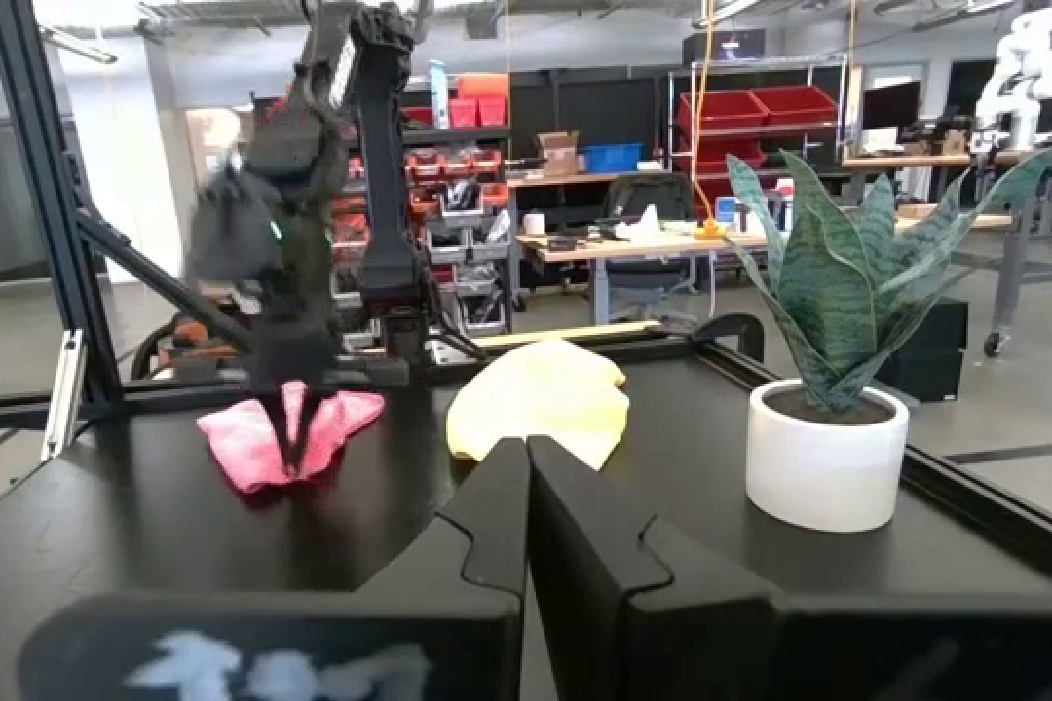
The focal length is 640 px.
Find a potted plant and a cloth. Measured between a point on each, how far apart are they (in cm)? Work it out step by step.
Potted plant: at (854, 283), depth ≈ 36.5 cm
Cloth: at (546, 392), depth ≈ 57.2 cm
Difference in the image plane ≈ 16.9 cm
Depth difference = 57.2 − 36.5 = 20.7 cm
Total distance = √(difference in the image plane² + depth difference²) = √(16.9² + 20.7²) = 26.7 cm
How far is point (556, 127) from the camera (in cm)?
386.5
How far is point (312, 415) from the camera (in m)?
0.503
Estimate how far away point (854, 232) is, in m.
0.360
